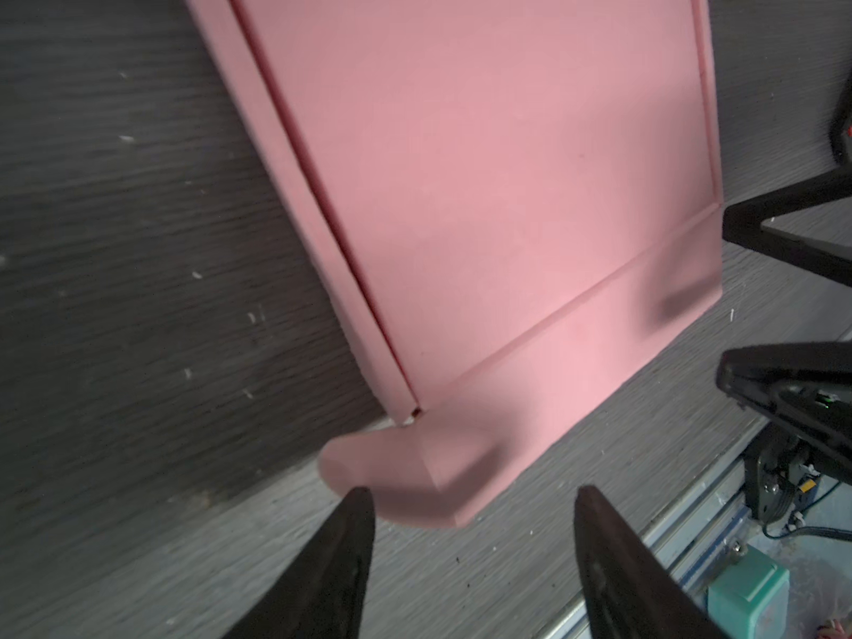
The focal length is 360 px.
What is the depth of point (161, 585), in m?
0.104
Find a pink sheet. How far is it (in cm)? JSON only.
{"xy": [487, 145], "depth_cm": 9.1}
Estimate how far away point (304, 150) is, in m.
0.072
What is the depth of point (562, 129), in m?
0.102
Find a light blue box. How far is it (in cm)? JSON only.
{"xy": [746, 602], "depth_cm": 25.2}
